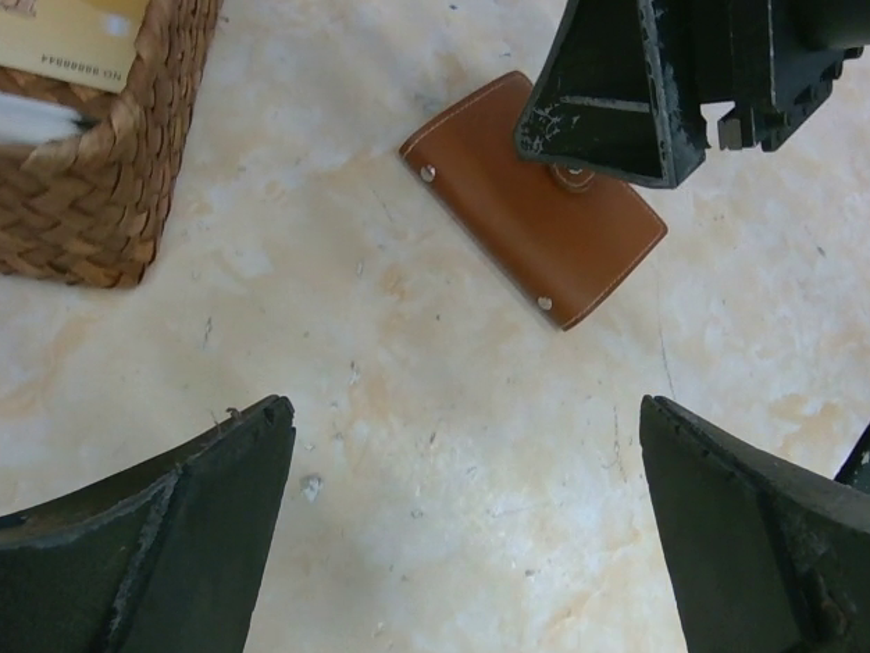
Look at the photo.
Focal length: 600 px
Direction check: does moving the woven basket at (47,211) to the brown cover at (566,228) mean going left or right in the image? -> right
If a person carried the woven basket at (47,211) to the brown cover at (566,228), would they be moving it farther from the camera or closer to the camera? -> farther
